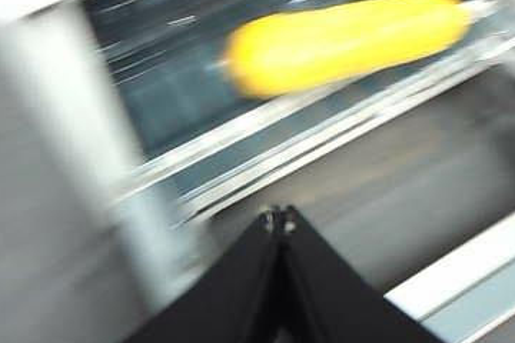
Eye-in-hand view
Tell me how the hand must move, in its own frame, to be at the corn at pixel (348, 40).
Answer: 3.6 centimetres to the right, 2.3 centimetres down, 23.3 centimetres forward.
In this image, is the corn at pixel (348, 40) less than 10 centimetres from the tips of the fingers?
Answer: No.
